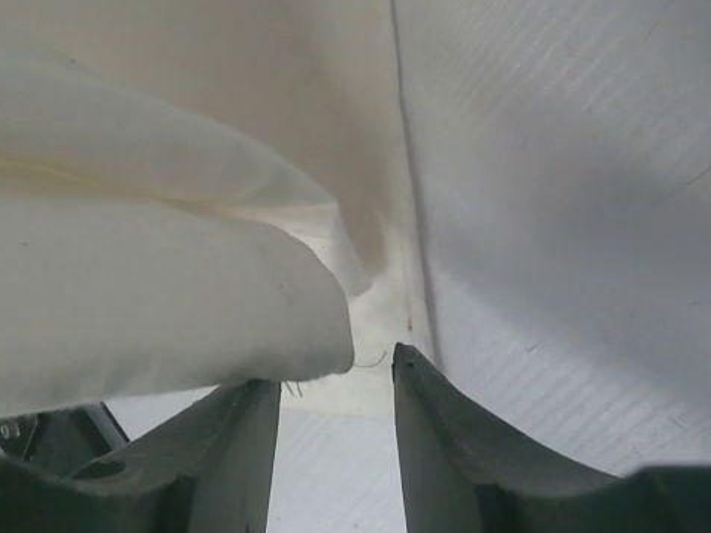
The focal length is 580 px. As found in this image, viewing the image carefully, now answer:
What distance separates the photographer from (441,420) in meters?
0.09

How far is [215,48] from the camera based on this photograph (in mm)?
221

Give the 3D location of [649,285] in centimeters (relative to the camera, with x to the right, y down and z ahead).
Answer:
(7.5, 0.5, 15.0)

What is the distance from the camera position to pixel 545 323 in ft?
0.55

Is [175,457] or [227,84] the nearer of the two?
[175,457]

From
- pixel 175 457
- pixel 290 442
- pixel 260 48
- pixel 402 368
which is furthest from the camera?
pixel 290 442

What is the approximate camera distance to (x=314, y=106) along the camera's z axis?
200mm

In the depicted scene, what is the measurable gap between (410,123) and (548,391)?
0.297ft

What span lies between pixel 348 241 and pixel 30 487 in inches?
6.53

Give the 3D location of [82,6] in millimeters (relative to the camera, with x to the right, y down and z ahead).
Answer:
(-123, -117, 264)

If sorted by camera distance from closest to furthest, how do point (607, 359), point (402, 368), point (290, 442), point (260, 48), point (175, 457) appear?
point (175, 457), point (402, 368), point (607, 359), point (260, 48), point (290, 442)

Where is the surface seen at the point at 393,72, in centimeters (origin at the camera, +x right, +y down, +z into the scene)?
(1.2, -5.9, 18.0)

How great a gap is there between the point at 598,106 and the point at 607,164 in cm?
1.5

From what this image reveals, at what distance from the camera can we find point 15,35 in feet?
0.97

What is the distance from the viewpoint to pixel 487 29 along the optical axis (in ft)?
0.53

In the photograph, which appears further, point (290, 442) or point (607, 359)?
point (290, 442)

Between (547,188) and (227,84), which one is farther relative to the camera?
(227,84)

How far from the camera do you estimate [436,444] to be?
0.09 m

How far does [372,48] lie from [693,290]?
11.4cm

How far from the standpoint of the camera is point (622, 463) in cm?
16.2

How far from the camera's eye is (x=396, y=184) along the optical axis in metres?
0.19

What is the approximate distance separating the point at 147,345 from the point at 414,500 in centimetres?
6.4

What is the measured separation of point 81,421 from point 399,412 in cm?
27.1
